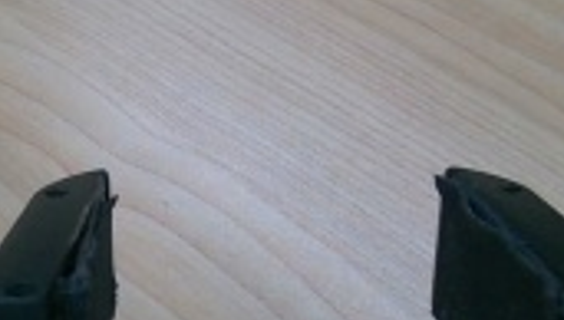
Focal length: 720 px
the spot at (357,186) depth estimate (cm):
21.9
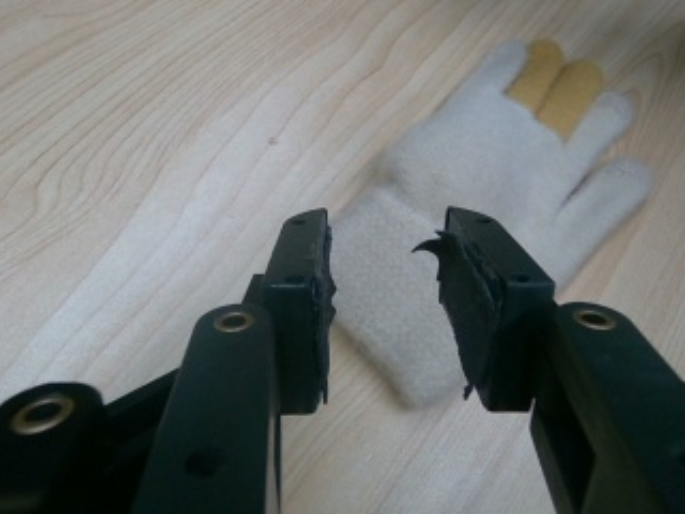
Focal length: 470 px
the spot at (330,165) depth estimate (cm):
20.4
